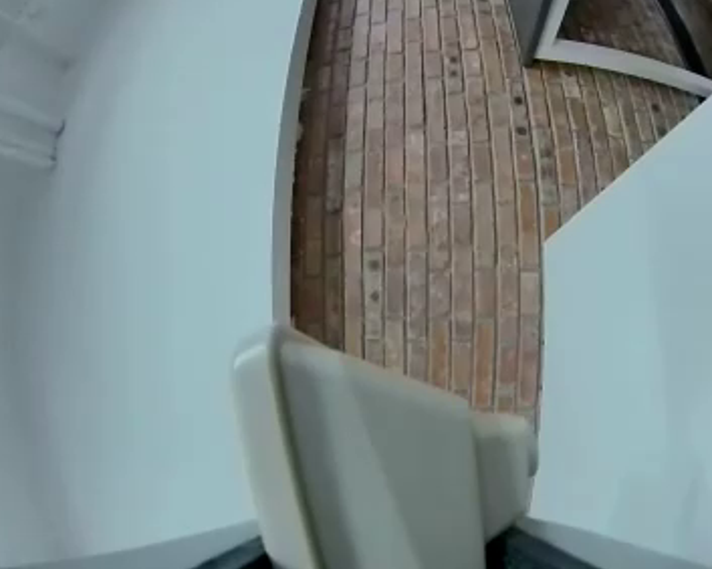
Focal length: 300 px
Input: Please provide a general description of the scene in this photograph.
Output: A pale, smooth gripper part extends upward from the bottom of the view. Beyond it is a reddish-brown surface of brickwork, bordered on the left and right by plain, light-coloured surfaces. Part of a white-edged frame with dark parts is visible at the upper right.
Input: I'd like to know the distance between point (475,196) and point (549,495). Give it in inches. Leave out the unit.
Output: 31.0
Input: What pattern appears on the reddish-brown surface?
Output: Rows of rectangular bricks
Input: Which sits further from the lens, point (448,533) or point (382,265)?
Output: point (382,265)
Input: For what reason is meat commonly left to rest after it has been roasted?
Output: Resting allows the meat to retain more of its juices when it is carved.
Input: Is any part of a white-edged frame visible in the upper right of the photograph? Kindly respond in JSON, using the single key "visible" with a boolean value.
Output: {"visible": true}
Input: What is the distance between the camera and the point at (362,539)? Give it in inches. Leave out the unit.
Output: 1.9
